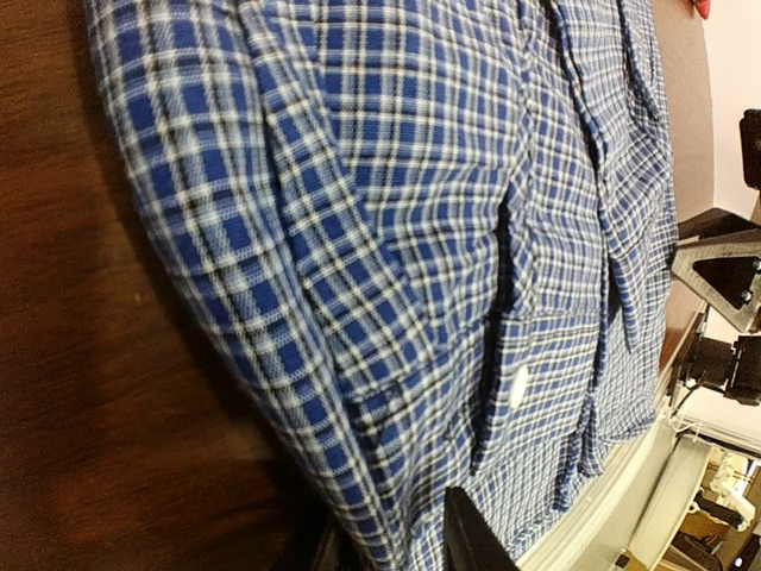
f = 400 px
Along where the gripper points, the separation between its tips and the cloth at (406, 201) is 1.3cm.
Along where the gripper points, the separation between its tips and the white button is 2.8cm.
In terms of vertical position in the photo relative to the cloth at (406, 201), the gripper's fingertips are further down.
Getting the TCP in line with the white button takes 3.6cm right and 2.0cm up.
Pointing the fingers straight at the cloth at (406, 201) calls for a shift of 0.2cm right and 7.2cm up.
